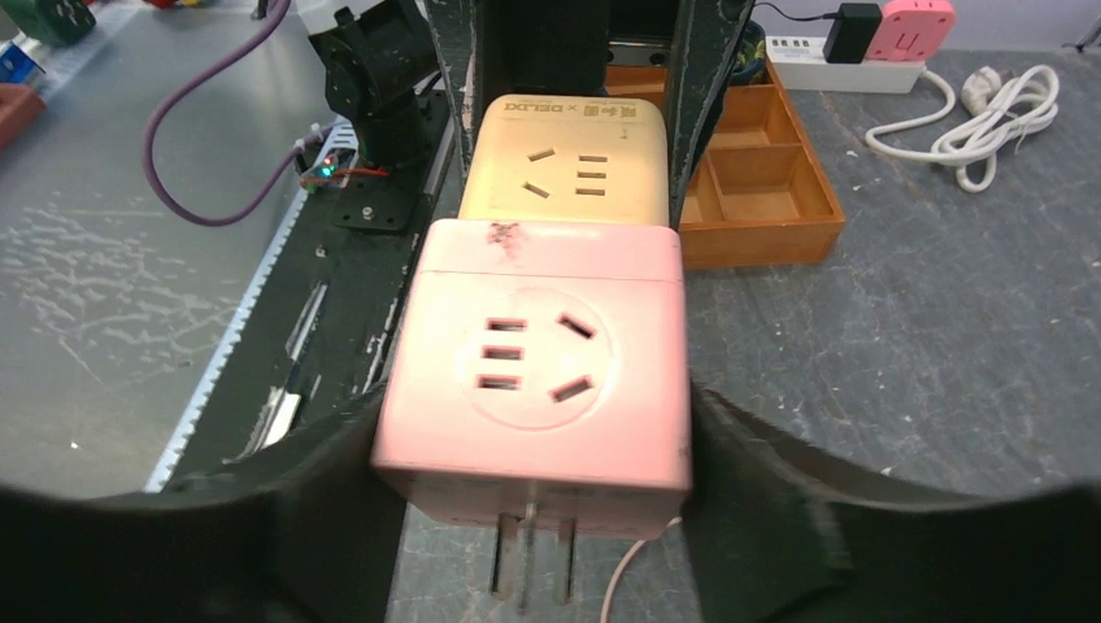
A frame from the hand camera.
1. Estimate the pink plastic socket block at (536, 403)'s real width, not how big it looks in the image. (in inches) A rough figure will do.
Around 2 inches
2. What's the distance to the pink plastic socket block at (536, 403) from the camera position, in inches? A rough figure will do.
Around 4 inches
